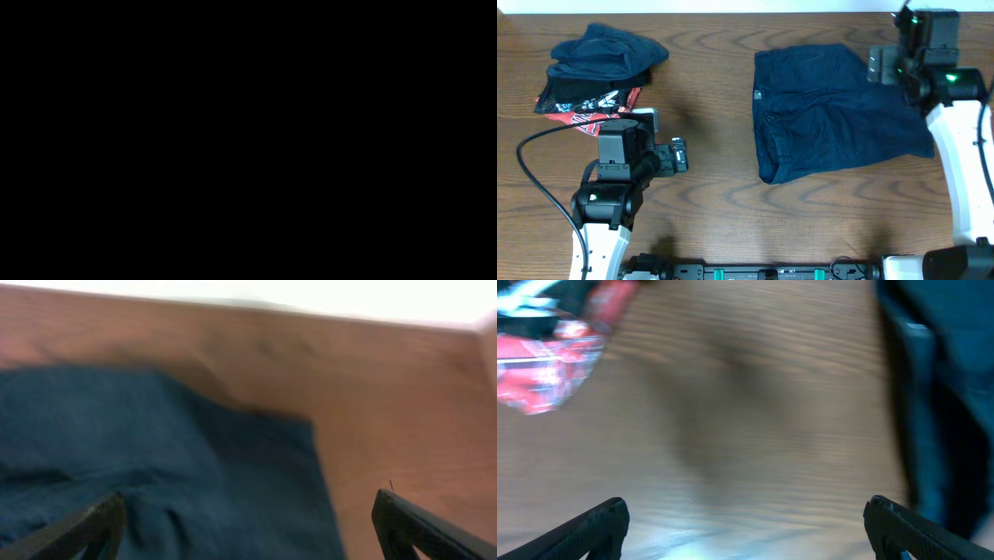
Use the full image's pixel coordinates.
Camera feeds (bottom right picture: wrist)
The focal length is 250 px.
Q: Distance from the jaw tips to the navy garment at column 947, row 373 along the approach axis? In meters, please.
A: 0.258 m.
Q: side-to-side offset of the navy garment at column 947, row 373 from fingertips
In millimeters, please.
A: That's 267 mm right.
